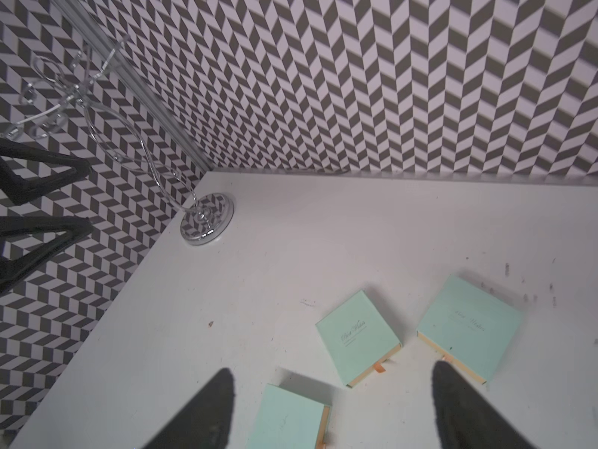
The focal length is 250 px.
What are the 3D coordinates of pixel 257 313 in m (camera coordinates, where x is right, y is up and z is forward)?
(-0.071, -0.145, 0.438)

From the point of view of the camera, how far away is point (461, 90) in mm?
356

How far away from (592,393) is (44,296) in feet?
3.105

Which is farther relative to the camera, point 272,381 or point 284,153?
point 284,153

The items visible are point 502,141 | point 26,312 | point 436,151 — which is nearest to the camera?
point 502,141

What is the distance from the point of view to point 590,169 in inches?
14.00

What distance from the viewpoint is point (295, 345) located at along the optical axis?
0.385 metres

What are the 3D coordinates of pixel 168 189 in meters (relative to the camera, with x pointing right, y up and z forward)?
(-0.388, 0.095, 0.763)

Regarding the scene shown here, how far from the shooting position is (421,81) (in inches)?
14.53

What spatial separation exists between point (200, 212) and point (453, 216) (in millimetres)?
566

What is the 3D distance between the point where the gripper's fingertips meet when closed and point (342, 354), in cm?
26.8

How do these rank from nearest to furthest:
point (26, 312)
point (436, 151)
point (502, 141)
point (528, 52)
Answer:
point (528, 52)
point (502, 141)
point (436, 151)
point (26, 312)

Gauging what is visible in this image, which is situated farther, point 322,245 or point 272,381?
point 322,245

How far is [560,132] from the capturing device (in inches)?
13.48

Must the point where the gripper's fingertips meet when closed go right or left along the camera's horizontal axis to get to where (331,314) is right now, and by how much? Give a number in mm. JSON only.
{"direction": "right", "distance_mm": 41}

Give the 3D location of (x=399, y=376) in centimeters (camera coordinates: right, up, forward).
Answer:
(13.2, -18.6, 32.1)

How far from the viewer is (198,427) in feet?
0.221

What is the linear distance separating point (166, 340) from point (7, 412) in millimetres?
421

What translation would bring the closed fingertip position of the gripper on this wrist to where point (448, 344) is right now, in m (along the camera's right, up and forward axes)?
(0.174, -0.084, 0.205)

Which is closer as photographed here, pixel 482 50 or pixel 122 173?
pixel 482 50

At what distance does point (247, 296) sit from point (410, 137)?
395 mm

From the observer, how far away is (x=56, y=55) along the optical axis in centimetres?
53.7

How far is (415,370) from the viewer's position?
1.046 feet

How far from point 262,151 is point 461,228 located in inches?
18.33

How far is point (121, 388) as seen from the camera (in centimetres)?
45.5

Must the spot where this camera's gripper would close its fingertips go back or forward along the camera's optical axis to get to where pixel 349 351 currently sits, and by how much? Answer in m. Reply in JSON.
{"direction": "forward", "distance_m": 0.237}

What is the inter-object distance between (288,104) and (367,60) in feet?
0.562
